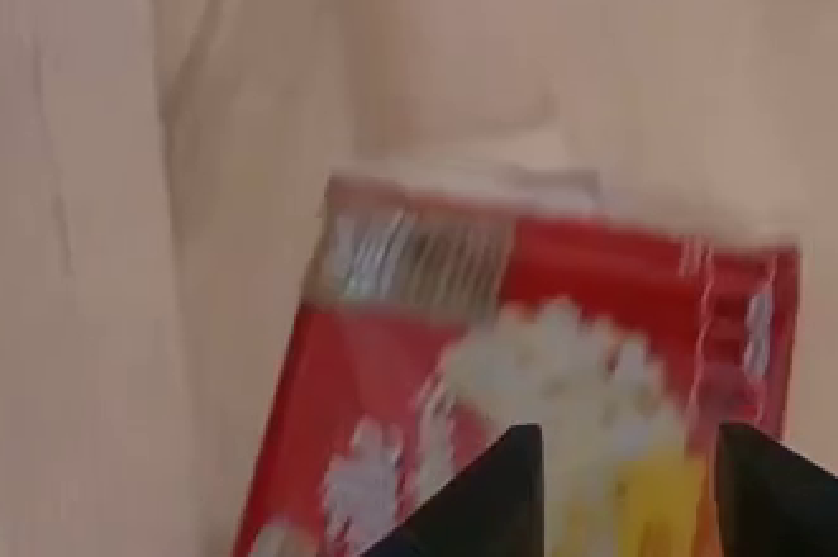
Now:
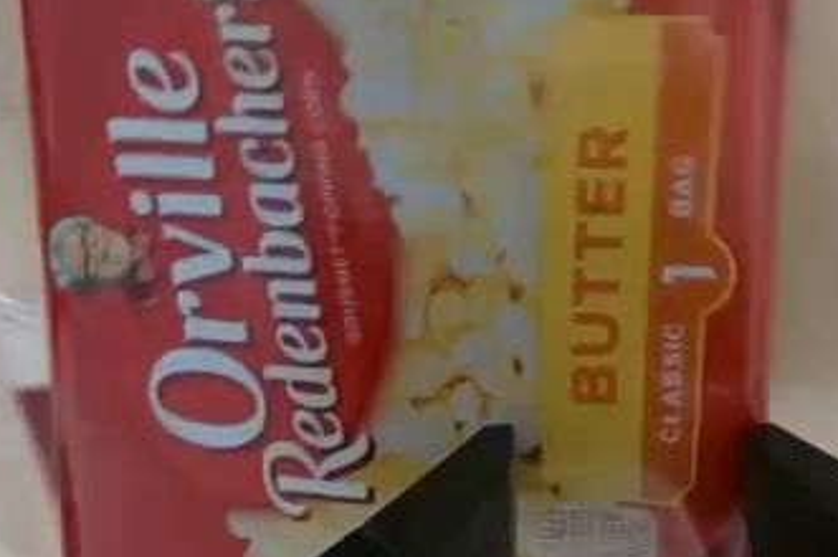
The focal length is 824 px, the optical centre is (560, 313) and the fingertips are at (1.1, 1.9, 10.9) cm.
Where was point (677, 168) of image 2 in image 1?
out of view
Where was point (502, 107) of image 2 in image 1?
[597, 502]
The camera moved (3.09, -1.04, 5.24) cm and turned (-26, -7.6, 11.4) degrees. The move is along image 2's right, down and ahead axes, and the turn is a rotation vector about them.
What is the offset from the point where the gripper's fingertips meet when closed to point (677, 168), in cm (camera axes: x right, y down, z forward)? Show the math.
Match in image 1: out of view, so can't triangulate
Estimated depth ≈ 9.8 cm
Right of the camera = (x - centre x) × depth / focal length = (677 - 560) × 9.8 / 824 = 1.4 cm
Down from the camera = (y - centre y) × depth / focal length = (168 - 313) × 9.8 / 824 = -1.7 cm
From the fingertips = (right, down, depth) - fingertips = (1.4, -1.7, 9.8) - (1.1, 1.9, 10.9) = (0.3, -3.6, -1.1) cm
Would closing now pinch that exact spot? no
